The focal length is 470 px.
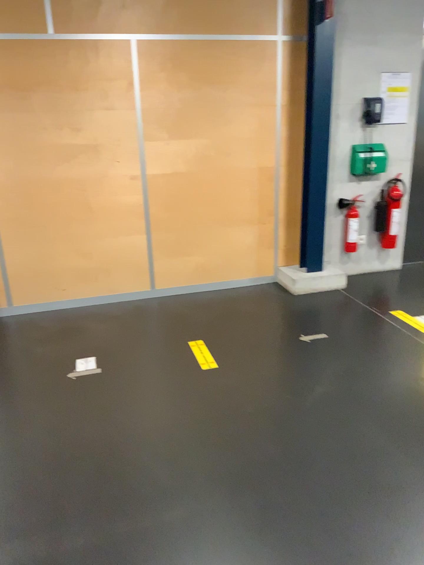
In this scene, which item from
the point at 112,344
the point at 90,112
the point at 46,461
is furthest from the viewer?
the point at 90,112

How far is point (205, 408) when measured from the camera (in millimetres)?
2512

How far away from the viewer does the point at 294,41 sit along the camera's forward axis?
12.4 feet

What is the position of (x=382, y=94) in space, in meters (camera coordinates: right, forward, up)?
(1.46, 4.02, 1.55)

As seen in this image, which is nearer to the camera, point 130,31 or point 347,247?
point 130,31

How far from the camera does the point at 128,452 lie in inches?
86.4

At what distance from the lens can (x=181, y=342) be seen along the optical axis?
10.7ft

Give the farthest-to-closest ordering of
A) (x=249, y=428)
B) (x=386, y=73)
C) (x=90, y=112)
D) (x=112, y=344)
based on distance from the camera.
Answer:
1. (x=386, y=73)
2. (x=90, y=112)
3. (x=112, y=344)
4. (x=249, y=428)

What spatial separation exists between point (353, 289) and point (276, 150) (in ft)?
4.52

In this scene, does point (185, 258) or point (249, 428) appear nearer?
point (249, 428)

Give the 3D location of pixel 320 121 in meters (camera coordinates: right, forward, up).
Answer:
(0.88, 3.79, 1.25)

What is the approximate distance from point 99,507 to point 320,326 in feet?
6.81

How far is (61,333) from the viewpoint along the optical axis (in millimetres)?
3484

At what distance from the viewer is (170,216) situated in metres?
3.94

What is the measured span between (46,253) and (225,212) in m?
1.52

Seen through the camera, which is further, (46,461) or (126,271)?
(126,271)

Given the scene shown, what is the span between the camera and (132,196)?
12.5ft

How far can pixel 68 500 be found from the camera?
1922 millimetres

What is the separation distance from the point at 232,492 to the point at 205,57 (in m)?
3.09

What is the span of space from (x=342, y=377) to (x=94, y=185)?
2.34 m

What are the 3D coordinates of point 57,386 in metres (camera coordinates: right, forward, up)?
(-0.91, 2.77, -0.65)

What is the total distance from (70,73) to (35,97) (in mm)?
312

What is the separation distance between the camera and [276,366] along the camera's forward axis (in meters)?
2.92
